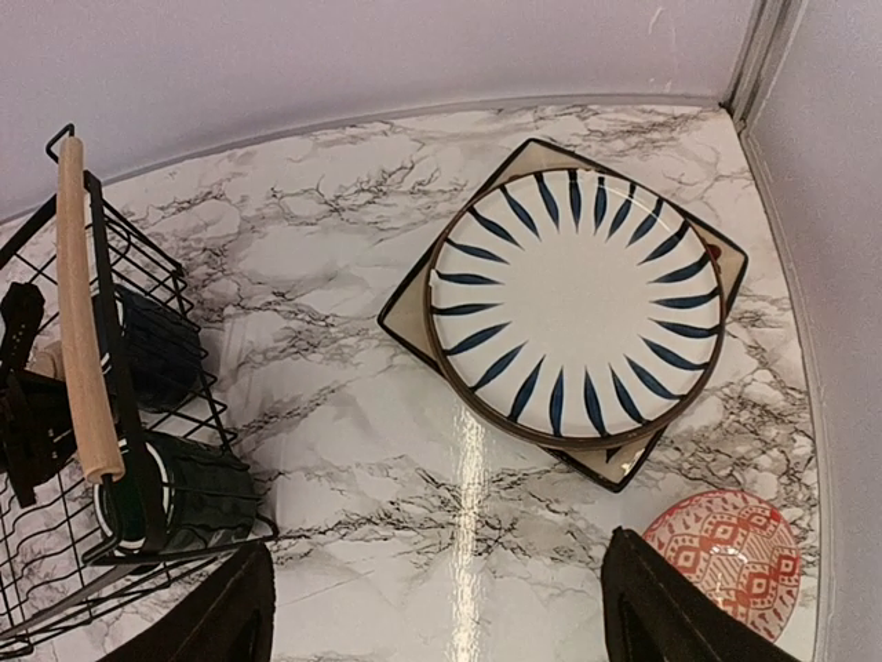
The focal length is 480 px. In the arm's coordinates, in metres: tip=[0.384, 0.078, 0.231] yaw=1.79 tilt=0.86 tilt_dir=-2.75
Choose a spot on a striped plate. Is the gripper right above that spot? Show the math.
Striped plate: pixel (573, 302)
Spot straight below the gripper: (497, 531)
Error right in the image: about 0.061 m
Error up in the image: about 0.147 m
Image right, in the arm's axes = (cos(yaw), sin(yaw)) = (cos(1.79), sin(1.79)) = (-0.217, 0.976)
Image up, in the arm's axes = (-sin(yaw), cos(yaw)) = (-0.976, -0.217)
Move = error right * image right + error up * image up = 0.061 * (-0.217, 0.976) + 0.147 * (-0.976, -0.217) = (-0.157, 0.028) m
Goal = tip + move = (0.384, 0.078) + (-0.157, 0.028) = (0.227, 0.106) m
Distance to move = sqrt((-0.157)^2 + 0.028^2) = 0.159 m
Lined up (within 0.02 m)? 0.159 >= 0.02, so no
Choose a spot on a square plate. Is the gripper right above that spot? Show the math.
Square plate: pixel (611, 468)
Spot straight below the gripper: (497, 531)
Error right in the image: about 0.077 m
Error up in the image: about 0.036 m
Image right, in the arm's axes = (cos(yaw), sin(yaw)) = (cos(1.79), sin(1.79)) = (-0.217, 0.976)
Image up, in the arm's axes = (-sin(yaw), cos(yaw)) = (-0.976, -0.217)
Move = error right * image right + error up * image up = 0.077 * (-0.217, 0.976) + 0.036 * (-0.976, -0.217) = (-0.052, 0.067) m
Goal = tip + move = (0.384, 0.078) + (-0.052, 0.067) = (0.332, 0.145) m
Distance to move = sqrt((-0.052)^2 + 0.067^2) = 0.085 m
Lined up (within 0.02 m)? 0.085 >= 0.02, so no
